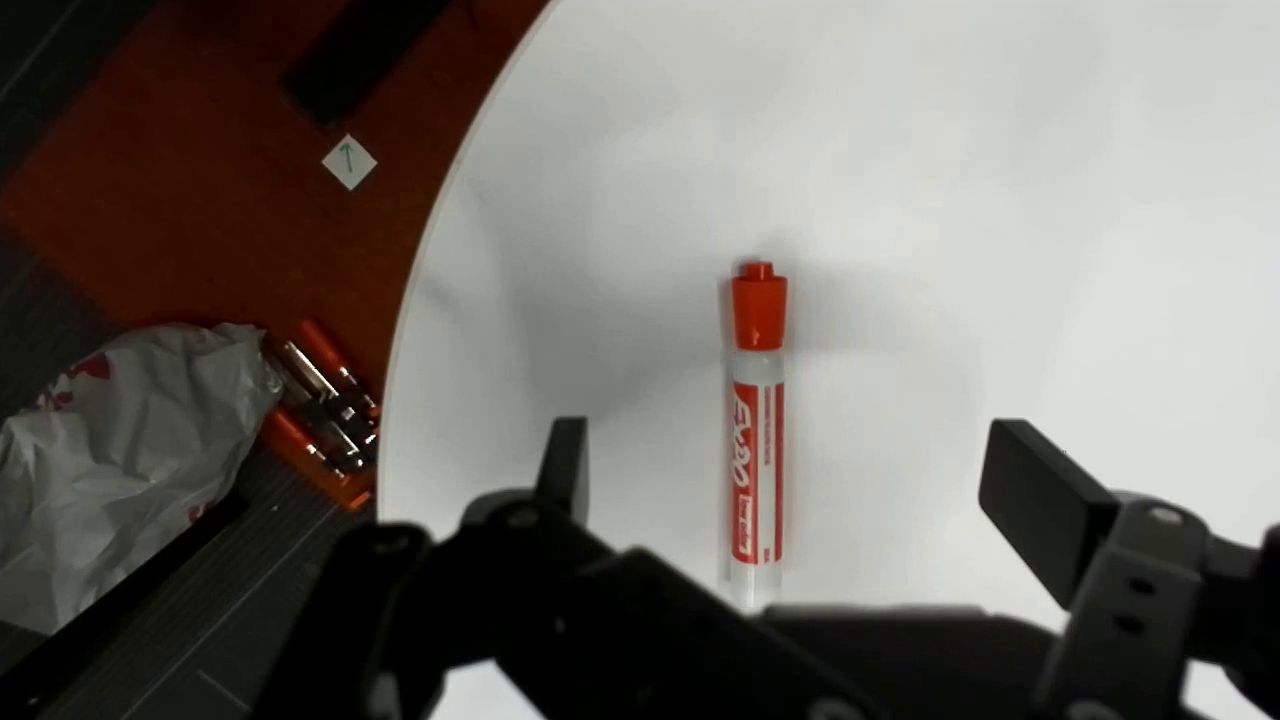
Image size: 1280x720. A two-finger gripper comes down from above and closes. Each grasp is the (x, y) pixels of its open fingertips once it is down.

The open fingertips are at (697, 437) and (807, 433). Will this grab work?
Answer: Yes

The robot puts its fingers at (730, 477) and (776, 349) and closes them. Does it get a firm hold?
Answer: No

